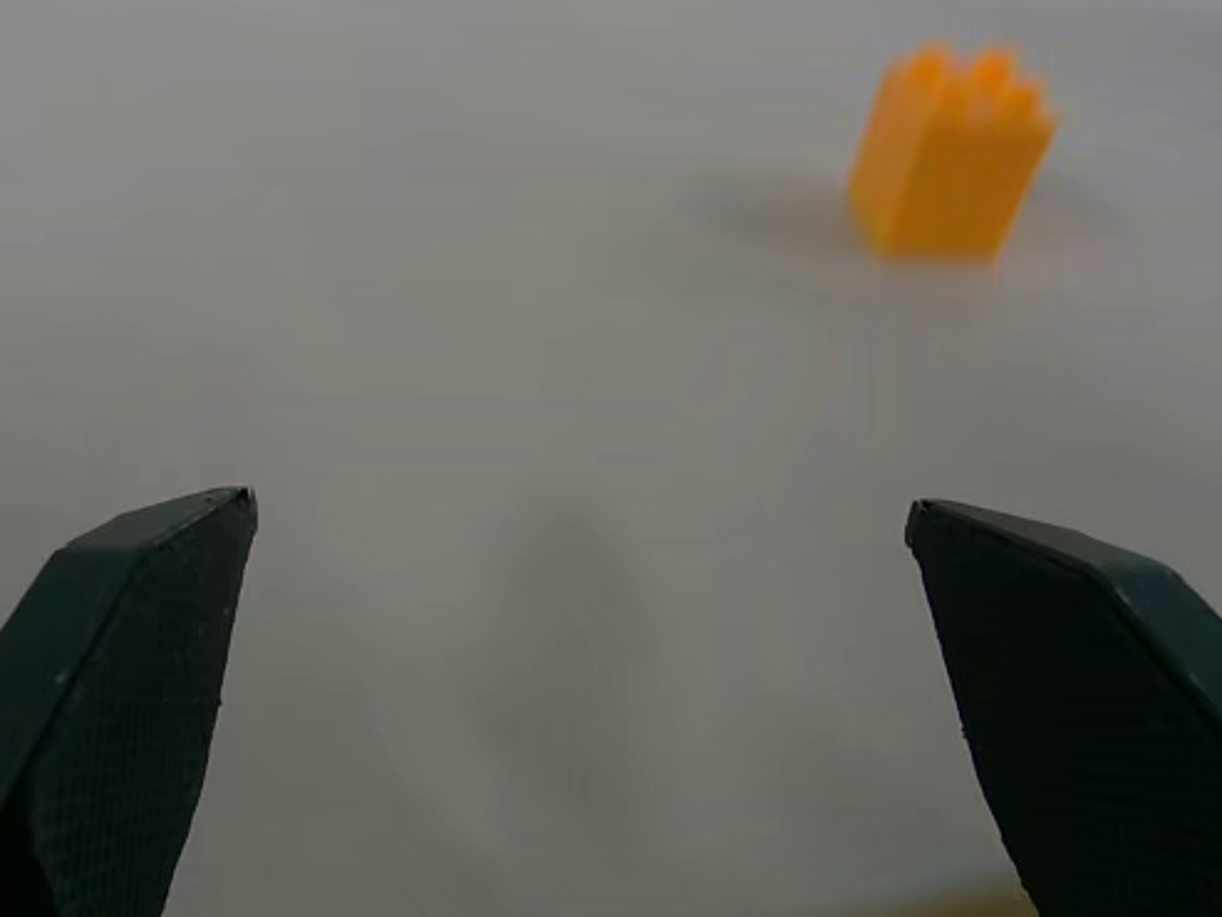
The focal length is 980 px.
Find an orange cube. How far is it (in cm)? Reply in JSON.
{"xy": [948, 149], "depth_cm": 22.2}
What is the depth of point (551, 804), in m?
0.128
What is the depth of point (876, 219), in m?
0.235
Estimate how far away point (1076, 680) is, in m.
0.072
